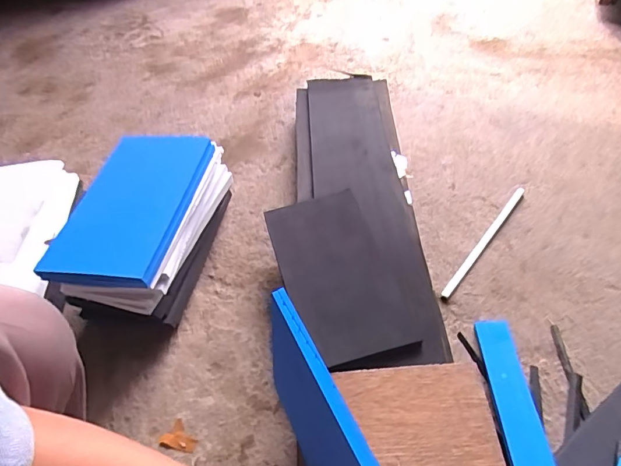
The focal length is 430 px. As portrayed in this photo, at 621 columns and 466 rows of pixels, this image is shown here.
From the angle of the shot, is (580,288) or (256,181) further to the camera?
(256,181)

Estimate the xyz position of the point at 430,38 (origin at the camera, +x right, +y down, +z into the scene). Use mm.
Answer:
(348, -564, 1240)

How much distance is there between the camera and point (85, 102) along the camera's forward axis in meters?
1.114

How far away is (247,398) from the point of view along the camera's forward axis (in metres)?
0.586

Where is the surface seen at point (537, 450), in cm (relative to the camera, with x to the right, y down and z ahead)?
(26.8, 25.6, 50.3)

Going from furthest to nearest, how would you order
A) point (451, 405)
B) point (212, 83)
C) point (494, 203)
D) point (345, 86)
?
point (212, 83)
point (345, 86)
point (494, 203)
point (451, 405)

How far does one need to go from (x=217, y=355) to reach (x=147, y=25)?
1195 mm

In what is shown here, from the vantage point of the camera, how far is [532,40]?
3.929ft

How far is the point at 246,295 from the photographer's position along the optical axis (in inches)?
27.35

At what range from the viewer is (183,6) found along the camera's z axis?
4.720 feet

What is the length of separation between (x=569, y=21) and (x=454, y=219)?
0.935 meters

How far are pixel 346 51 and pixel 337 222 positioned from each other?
2.307 feet

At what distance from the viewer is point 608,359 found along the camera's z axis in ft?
1.910

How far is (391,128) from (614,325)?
51.9 cm

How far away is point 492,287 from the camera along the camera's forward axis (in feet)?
2.191

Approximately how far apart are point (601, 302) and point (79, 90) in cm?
127.5

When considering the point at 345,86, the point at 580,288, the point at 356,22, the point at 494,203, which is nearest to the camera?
the point at 580,288

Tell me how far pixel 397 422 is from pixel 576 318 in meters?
0.335

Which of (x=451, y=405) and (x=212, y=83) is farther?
(x=212, y=83)

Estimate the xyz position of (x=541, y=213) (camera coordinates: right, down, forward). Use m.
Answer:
(0.411, -0.035, 0.759)

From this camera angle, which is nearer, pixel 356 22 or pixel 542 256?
pixel 542 256

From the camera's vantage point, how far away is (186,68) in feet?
3.895

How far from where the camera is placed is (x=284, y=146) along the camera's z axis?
915mm
